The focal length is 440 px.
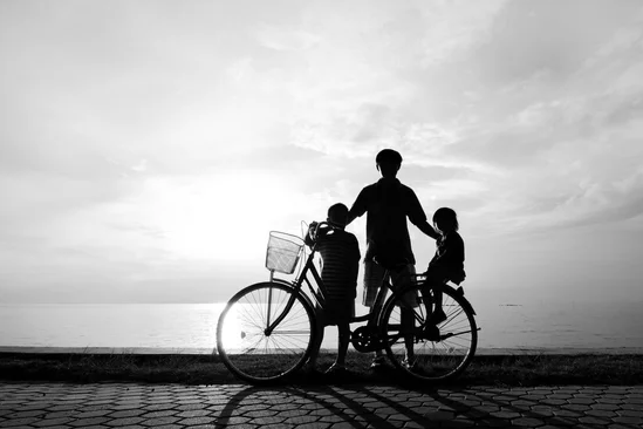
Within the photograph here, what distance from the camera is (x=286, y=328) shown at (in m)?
4.55

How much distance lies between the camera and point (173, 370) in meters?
4.96

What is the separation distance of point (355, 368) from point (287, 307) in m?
1.23

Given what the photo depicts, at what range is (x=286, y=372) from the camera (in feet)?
14.7

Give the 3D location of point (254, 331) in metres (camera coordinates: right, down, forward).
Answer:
(-0.69, 1.22, 4.61)

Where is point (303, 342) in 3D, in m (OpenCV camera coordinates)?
(-0.18, 1.31, 4.52)

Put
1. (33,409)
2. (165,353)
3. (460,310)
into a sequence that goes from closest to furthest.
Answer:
(33,409) → (460,310) → (165,353)

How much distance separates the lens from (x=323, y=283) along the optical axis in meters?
4.83

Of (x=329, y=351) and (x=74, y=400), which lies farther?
(x=329, y=351)

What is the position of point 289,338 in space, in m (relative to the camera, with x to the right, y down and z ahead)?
(-0.32, 1.27, 4.55)

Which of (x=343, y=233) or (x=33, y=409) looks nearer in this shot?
(x=33, y=409)

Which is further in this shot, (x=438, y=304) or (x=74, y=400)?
(x=438, y=304)

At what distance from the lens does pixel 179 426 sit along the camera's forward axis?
3.06 metres

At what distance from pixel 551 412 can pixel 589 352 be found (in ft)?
10.4

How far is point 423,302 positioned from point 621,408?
6.08 feet

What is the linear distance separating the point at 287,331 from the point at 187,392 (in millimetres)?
1081

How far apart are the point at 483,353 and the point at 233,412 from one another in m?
3.64

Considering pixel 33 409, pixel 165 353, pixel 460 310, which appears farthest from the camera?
pixel 165 353

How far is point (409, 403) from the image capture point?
11.8ft

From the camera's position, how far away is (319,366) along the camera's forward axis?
5.29 meters

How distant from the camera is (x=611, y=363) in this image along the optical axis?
204 inches

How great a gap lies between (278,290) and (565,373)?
10.5 feet

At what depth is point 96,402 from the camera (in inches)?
147
